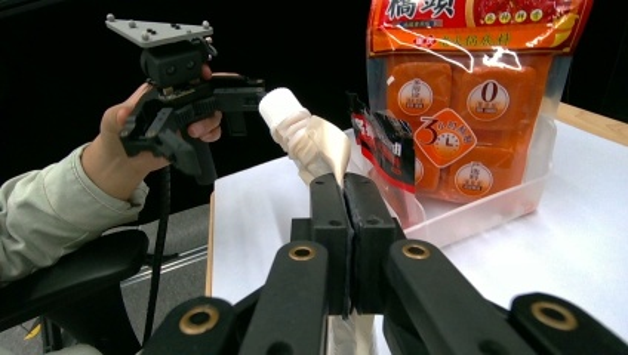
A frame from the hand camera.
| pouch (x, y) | (314, 141) |
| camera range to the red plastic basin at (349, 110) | not found |
